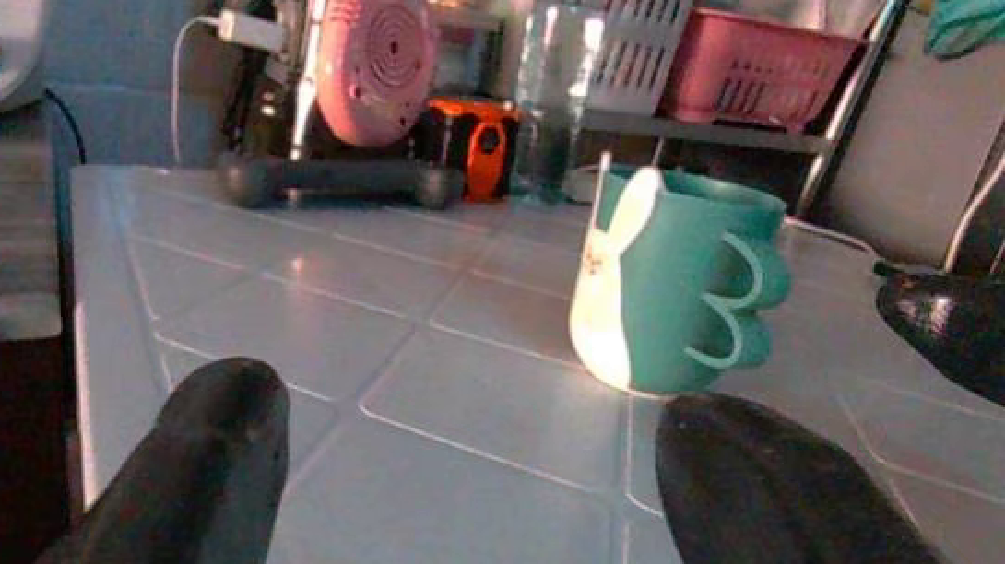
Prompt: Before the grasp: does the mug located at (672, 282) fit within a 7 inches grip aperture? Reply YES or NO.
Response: YES.

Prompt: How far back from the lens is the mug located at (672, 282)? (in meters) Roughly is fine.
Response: 0.31

